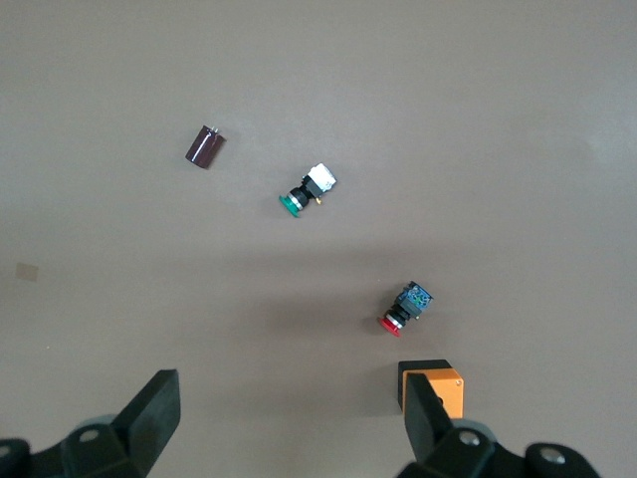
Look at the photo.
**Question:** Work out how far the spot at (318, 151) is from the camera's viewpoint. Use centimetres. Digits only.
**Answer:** 54.3

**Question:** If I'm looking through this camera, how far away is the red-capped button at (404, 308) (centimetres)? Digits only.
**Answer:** 55.1

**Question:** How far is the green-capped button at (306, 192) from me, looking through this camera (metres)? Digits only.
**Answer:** 0.529

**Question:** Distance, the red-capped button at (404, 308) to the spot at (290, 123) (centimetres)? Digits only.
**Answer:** 30.6

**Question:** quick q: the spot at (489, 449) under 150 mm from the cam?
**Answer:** yes

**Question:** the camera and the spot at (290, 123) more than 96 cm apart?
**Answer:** no

